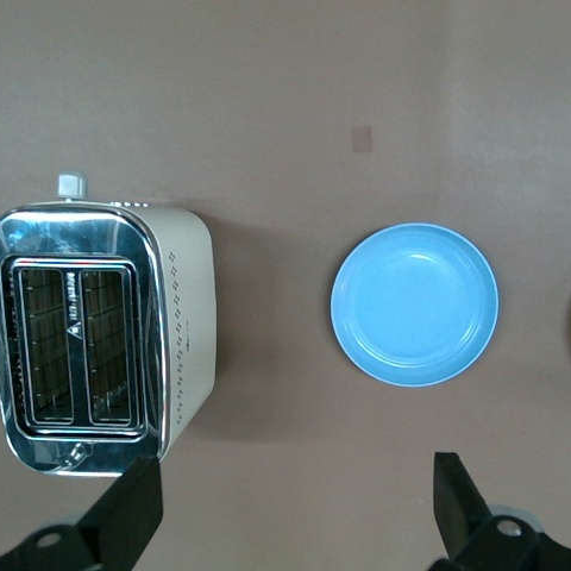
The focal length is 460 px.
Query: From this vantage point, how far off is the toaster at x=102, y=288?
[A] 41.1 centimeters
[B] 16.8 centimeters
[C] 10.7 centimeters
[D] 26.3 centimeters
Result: A
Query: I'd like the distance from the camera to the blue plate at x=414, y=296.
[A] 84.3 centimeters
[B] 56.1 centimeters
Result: B
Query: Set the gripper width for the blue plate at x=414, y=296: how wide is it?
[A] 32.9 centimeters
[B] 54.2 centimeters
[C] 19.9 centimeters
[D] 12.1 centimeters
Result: C
